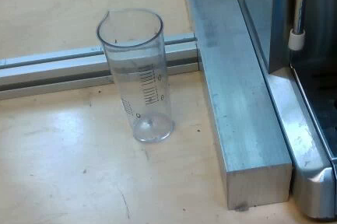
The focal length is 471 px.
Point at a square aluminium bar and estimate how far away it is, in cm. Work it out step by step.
Pixel: (238, 118)
Endpoints: (205, 91), (263, 80)
Size in pixels = sqrt((263 - 205)**2 + (91 - 80)**2) = 59 px
True size ~ 5.2 cm
Depth = focal length * true size / size in pixels = 471 * 5.2 / 59 = 41.5 cm
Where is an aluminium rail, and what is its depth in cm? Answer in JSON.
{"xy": [39, 71], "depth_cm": 48.1}
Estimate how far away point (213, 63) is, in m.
0.437
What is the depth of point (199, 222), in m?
0.388
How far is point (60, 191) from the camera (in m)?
0.419
